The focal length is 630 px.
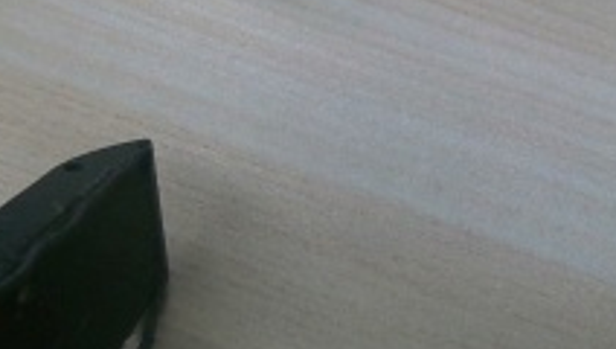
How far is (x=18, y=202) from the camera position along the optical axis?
0.073 m

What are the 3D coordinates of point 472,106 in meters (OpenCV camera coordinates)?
(0.029, -0.012, 0.107)

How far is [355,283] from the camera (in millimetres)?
99

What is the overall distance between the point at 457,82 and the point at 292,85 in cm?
3.0

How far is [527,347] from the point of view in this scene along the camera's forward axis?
9.1cm

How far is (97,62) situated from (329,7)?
0.144ft

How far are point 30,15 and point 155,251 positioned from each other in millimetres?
67

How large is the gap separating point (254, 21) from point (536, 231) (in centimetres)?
6.4

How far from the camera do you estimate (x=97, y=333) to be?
0.076m

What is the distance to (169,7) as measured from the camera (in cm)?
12.5

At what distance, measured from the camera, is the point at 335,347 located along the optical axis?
96 millimetres

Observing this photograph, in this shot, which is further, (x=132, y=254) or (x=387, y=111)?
(x=387, y=111)

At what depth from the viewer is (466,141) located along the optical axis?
10.5 centimetres

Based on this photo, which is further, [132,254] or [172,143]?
[172,143]

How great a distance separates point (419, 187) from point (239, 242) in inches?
1.18

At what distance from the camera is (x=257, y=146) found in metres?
0.110

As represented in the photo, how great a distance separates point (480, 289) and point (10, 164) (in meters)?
0.081

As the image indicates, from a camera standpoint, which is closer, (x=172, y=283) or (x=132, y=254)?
(x=132, y=254)

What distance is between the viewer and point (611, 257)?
9.4 cm

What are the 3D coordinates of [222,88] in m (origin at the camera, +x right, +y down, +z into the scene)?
(-0.015, -0.015, 0.116)

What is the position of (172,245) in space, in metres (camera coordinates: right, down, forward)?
(-0.021, 0.011, 0.106)
